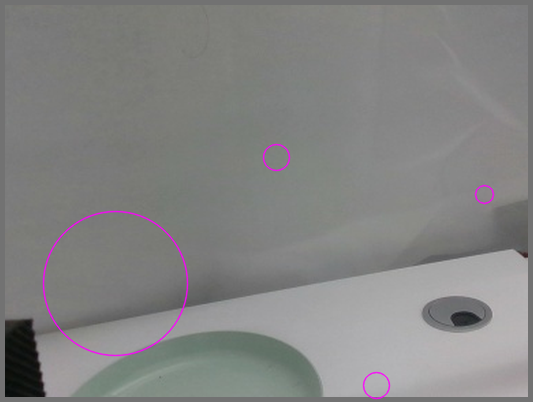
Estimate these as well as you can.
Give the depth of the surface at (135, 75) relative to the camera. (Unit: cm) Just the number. 54.5
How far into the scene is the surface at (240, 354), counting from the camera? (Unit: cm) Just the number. 49.2
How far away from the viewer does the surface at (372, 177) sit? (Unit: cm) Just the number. 62.3
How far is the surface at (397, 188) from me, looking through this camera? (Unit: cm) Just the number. 63.4
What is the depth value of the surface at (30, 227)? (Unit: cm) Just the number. 56.8
